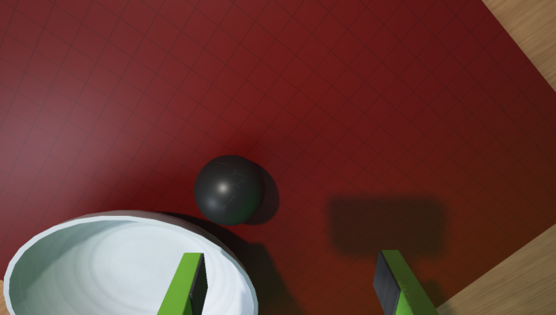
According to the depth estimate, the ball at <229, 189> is 16.0 cm from the camera.
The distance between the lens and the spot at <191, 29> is 16.0 cm.
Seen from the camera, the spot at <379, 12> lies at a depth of 16.1 cm.
